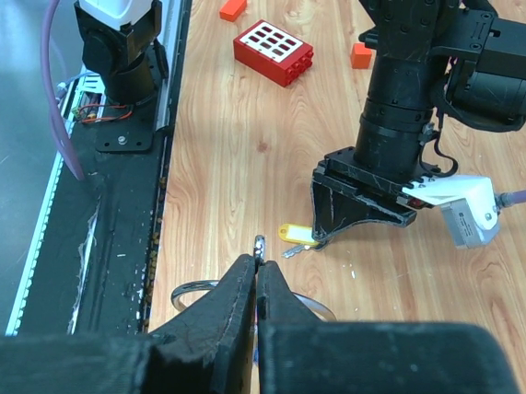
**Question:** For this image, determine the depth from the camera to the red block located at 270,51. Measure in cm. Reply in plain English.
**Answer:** The distance between the lens and the red block located at 270,51 is 55.0 cm.

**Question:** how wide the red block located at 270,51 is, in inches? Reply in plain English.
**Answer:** The true width of the red block located at 270,51 is 2.7 in.

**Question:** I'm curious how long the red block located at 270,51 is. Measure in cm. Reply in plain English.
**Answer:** The real-world length of the red block located at 270,51 comes to approximately 10.6 cm.

